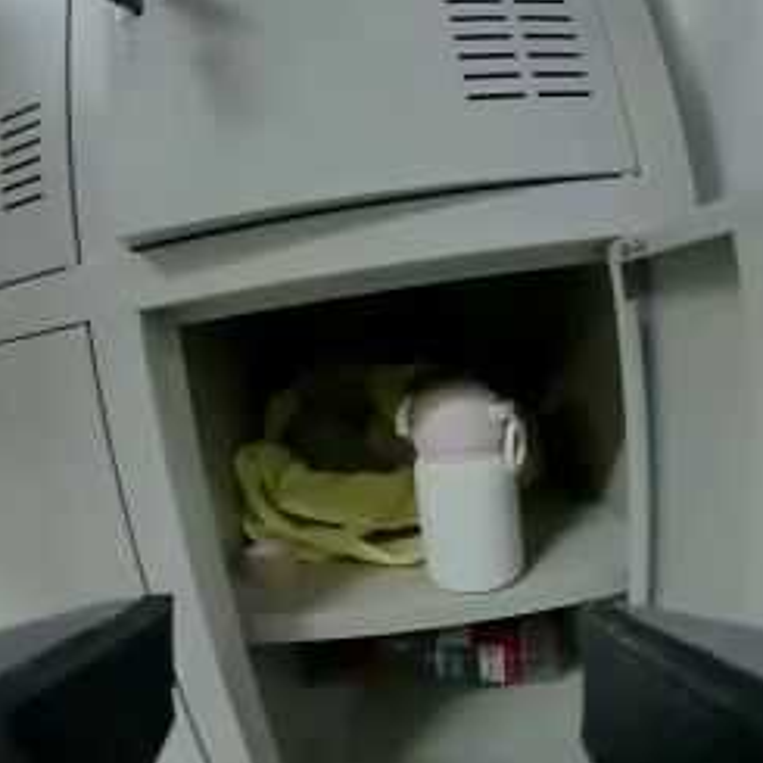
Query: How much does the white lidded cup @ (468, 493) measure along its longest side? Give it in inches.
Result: About 5.6 in
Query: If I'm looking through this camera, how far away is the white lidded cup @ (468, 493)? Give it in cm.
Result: About 28.9 cm
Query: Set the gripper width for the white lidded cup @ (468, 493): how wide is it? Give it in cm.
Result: About 7.1 cm
